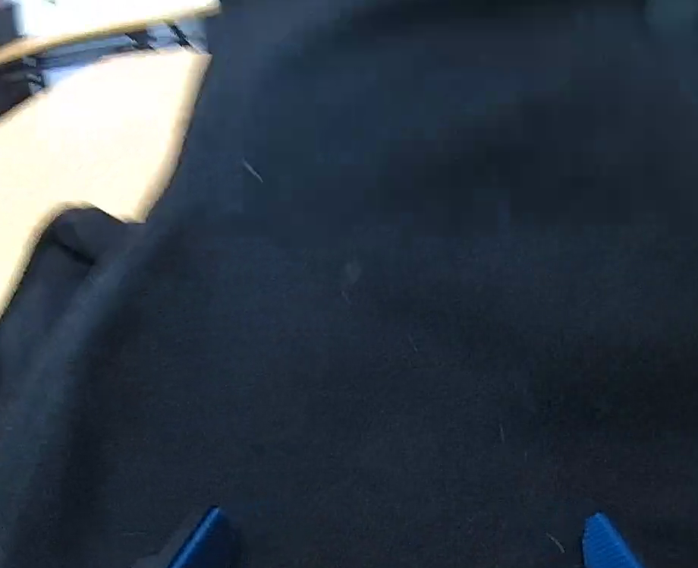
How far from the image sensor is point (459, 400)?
0.130 metres

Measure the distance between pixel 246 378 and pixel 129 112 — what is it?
18.77 inches

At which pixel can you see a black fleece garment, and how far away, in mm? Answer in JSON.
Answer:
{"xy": [463, 317], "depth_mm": 139}

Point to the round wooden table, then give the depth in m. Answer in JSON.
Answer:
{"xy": [46, 180], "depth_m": 0.371}

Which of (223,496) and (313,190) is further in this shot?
(313,190)

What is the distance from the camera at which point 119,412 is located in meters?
0.145

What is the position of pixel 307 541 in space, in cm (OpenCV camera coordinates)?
(-1.3, 7.0, 11.4)

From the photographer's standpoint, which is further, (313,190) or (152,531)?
(313,190)

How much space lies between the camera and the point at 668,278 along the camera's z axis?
0.412ft

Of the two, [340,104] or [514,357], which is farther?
[340,104]

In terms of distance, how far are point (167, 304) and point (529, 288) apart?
0.129m

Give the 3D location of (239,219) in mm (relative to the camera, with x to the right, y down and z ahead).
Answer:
(-43, -27, 181)

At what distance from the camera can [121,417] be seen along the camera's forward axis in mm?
144

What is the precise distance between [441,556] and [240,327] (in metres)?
0.098

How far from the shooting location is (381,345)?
5.63 inches

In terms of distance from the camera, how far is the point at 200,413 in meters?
0.142

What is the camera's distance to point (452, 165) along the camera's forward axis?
15.9cm

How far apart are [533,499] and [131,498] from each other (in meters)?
0.124

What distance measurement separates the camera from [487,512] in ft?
0.365
